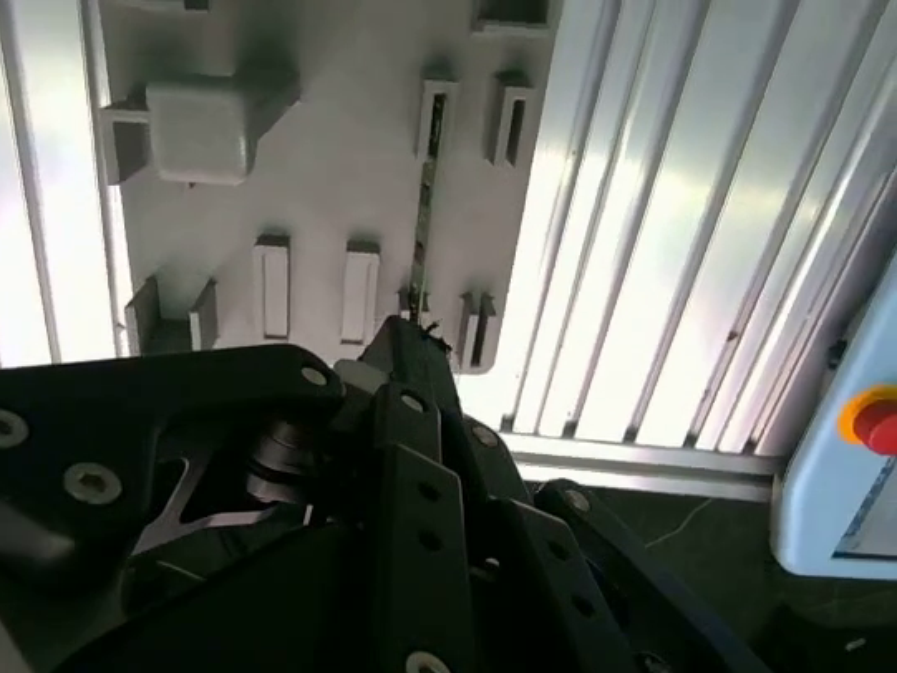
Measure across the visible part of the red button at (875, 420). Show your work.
Physical size ≈ 2.7 cm
Edge pixels: (875, 401), (875, 451)
Size in the image = 451 − 401 = 50 px
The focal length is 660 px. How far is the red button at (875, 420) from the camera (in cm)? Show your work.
Depth = focal length × physical size ÷ size in the image = 660 × 2.7 ÷ 50 = 35.6 cm
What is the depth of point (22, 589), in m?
0.069
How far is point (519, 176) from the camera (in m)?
0.328
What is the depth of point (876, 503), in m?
0.394
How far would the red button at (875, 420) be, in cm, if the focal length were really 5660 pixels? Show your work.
Depth = focal length × physical size ÷ size in the image = 5660 × 2.7 ÷ 50 = 305.6 cm
